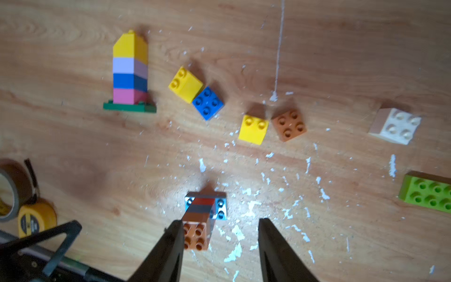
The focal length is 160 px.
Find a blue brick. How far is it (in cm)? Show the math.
Pixel: (208, 103)
Edge pixels: (198, 94), (216, 112)
Span in the image = √((216 − 198)² + (112 − 94)²) = 25 px
True span ≈ 3.4 cm
Distance = focal length × true span / span in the image = 160 × 3.4 / 25 = 21.8 cm
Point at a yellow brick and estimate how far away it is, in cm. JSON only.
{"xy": [185, 84], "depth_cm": 20.9}
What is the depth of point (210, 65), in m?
0.229
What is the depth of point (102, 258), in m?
0.285
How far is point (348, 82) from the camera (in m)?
0.205
